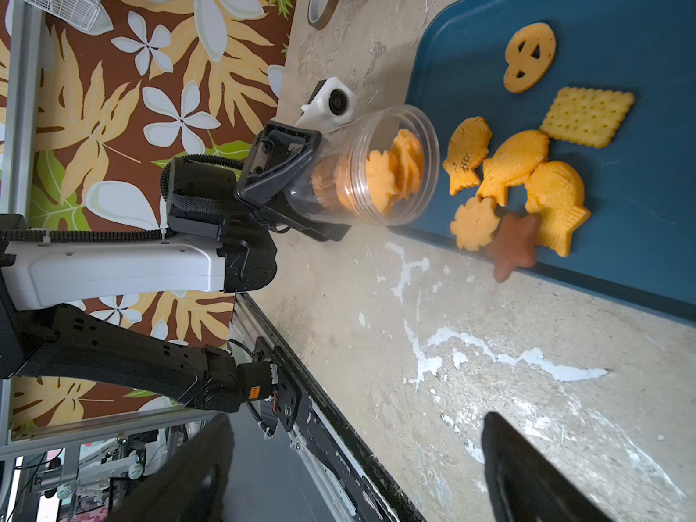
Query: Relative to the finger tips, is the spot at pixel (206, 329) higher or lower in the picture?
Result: Higher.
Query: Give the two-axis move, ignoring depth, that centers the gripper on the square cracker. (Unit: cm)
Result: 15.5 centimeters right and 8.1 centimeters up.
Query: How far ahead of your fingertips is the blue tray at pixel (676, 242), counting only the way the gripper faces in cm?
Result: Approximately 9.5 centimeters.
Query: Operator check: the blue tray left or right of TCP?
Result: Right.
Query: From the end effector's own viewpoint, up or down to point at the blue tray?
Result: Up.
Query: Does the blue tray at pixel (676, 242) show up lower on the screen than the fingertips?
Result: No.
